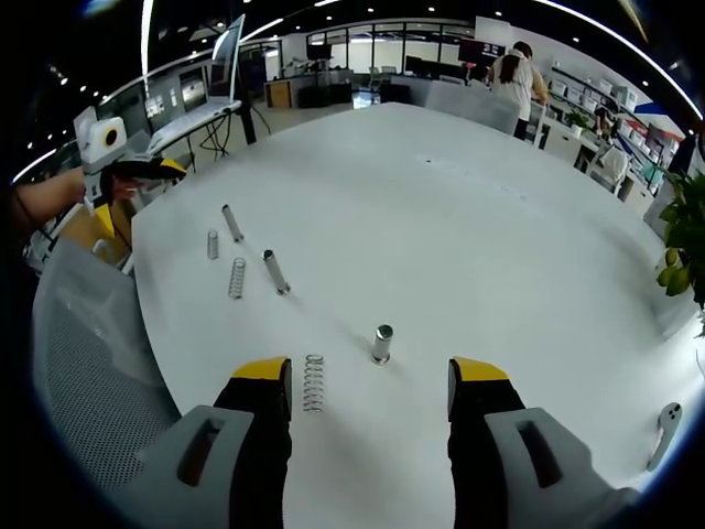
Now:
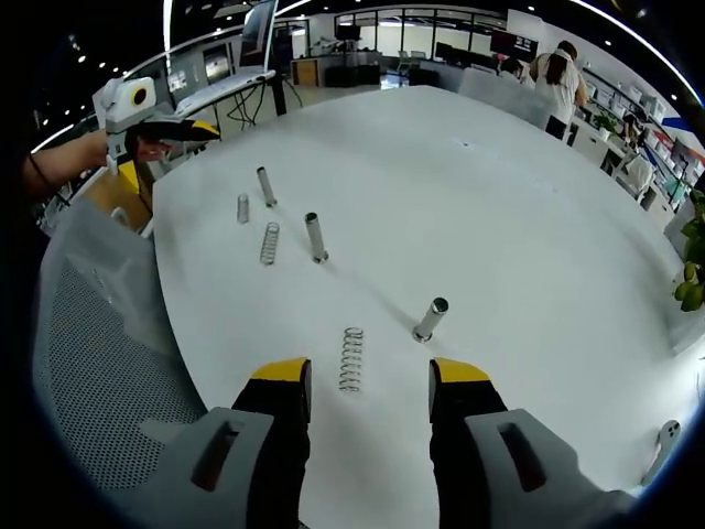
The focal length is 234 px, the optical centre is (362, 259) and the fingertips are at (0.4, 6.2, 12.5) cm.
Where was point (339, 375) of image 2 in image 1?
[303, 397]
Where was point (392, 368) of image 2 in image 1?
[352, 390]
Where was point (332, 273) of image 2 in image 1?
[294, 304]
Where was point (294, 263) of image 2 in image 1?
[260, 296]
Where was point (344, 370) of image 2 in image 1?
[307, 393]
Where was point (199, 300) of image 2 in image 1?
[178, 333]
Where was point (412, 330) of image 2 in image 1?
[370, 353]
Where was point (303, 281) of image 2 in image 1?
[269, 313]
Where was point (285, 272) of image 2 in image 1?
[252, 305]
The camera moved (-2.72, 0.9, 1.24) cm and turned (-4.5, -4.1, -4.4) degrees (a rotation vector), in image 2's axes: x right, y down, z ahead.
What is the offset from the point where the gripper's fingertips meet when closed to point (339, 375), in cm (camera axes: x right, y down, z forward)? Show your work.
Match in image 1: (303, 397)
Lens distortion: too large to triangulate
Estimated depth ≈ 16.7 cm
Right of the camera ≈ -1.8 cm
Down from the camera ≈ 9.1 cm
From the fingertips = (right, down, depth) - fingertips = (-1.8, 9.1, 16.7) - (0.4, 6.2, 12.5) = (-2.2, 2.9, 4.2) cm
Would closing now pinch that exact spot? no
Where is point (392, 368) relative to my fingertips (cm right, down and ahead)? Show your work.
Match in image 1: (352, 390)
Lens distortion: too large to triangulate
Estimated depth ≈ 17.0 cm
Right of the camera ≈ 2.4 cm
Down from the camera ≈ 8.6 cm
From the fingertips = (right, down, depth) - fingertips = (2.4, 8.6, 17.0) - (0.4, 6.2, 12.5) = (2.0, 2.4, 4.5) cm
Would closing now pinch that exact spot? no
